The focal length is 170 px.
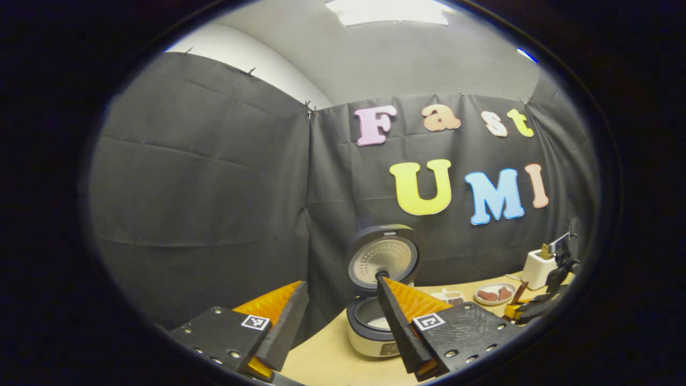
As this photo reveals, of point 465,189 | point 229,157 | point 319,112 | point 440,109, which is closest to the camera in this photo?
point 229,157

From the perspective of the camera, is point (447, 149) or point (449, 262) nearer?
point (449, 262)

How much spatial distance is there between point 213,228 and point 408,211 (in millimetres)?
915

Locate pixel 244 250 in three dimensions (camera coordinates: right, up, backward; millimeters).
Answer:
(-438, -287, -629)

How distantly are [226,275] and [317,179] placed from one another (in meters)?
0.823

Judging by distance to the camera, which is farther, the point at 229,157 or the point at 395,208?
the point at 395,208

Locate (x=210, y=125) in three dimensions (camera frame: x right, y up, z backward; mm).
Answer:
(-594, 350, -539)

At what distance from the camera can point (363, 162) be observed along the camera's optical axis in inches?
39.99

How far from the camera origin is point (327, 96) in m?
2.883

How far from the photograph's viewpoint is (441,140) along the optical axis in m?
0.848

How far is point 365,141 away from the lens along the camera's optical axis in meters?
1.047

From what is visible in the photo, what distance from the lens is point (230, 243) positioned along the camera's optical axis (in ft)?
1.899

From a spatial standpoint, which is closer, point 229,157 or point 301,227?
point 229,157

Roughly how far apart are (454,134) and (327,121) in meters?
0.910

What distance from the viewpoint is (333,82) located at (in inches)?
97.40

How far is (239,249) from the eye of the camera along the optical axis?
610 mm

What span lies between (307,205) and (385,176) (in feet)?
1.740

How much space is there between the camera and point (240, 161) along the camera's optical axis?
699 mm

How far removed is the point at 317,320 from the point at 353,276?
0.890 metres

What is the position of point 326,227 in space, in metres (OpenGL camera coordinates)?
(-0.098, -0.227, -1.002)

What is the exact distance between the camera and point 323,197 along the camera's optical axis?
41.16 inches

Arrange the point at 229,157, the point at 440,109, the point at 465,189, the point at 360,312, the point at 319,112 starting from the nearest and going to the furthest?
the point at 360,312 → the point at 229,157 → the point at 465,189 → the point at 440,109 → the point at 319,112

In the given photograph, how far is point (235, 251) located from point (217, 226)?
0.143m
